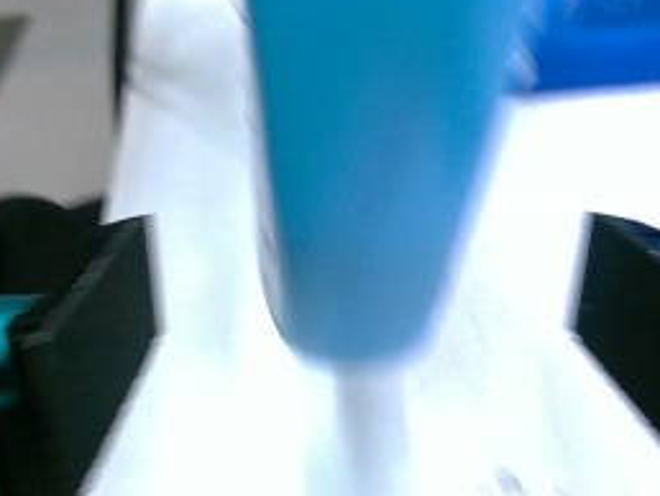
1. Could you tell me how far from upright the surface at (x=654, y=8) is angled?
1 degree
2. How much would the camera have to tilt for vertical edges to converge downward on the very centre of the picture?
34 degrees
